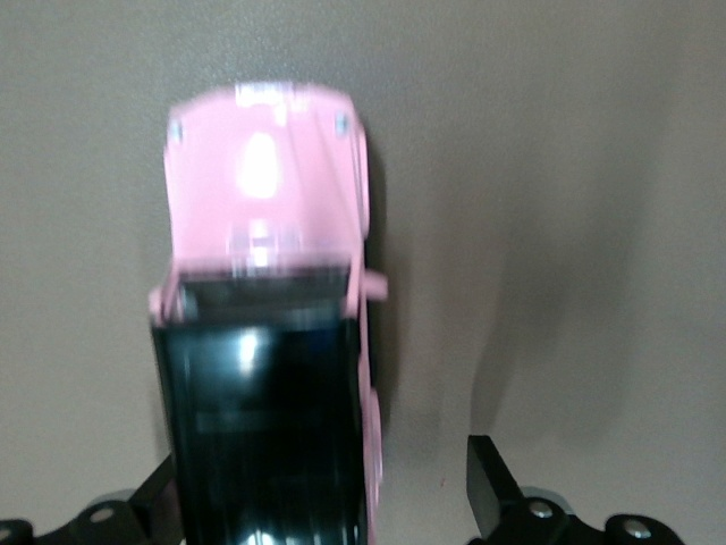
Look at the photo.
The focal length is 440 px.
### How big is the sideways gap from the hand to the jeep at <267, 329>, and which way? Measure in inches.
Left by 0.5 inches

